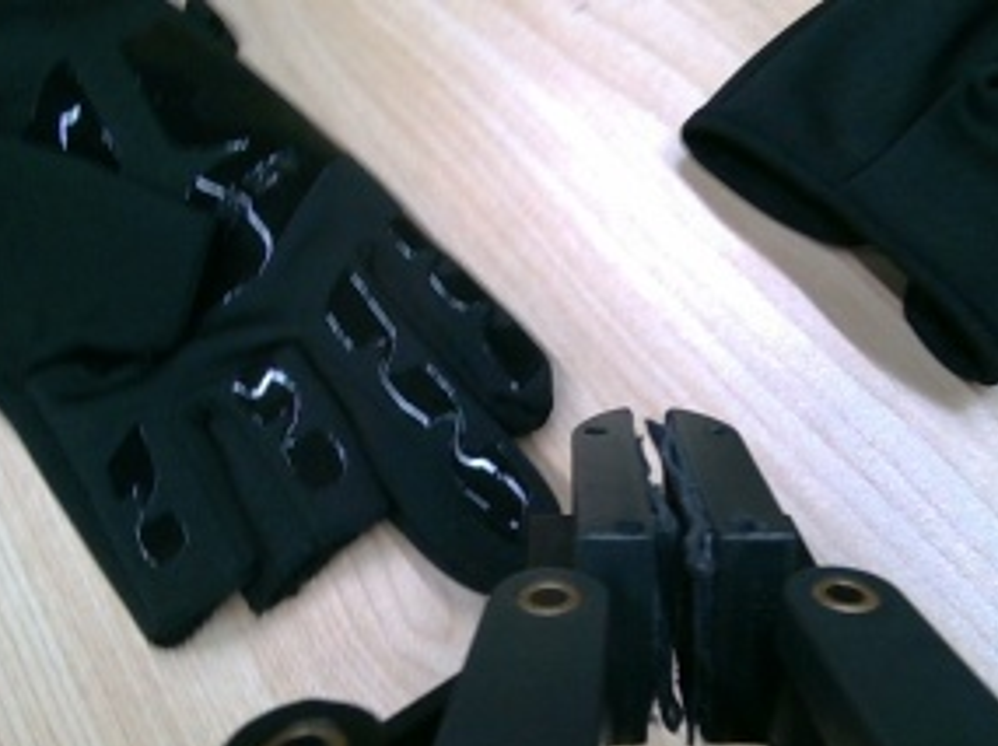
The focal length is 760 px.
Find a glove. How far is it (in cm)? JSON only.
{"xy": [260, 376], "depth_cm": 15.7}
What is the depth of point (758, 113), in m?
0.170
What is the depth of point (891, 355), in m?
0.166
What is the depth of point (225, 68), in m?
0.188
